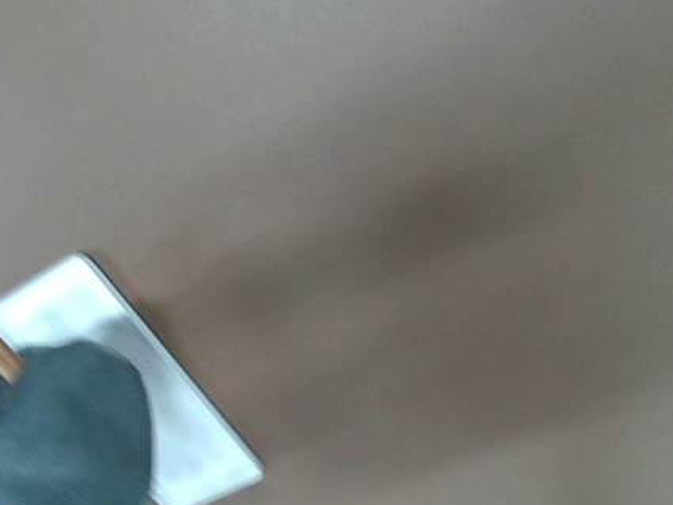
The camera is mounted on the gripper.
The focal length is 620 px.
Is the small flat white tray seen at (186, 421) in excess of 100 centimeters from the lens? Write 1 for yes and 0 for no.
0
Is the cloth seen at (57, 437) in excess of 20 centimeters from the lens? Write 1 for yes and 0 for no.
1
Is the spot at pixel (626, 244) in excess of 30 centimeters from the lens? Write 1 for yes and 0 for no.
1
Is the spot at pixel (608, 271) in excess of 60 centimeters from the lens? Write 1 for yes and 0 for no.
0
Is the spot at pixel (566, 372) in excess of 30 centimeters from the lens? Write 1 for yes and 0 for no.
1
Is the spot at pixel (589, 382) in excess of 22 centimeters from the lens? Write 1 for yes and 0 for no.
1
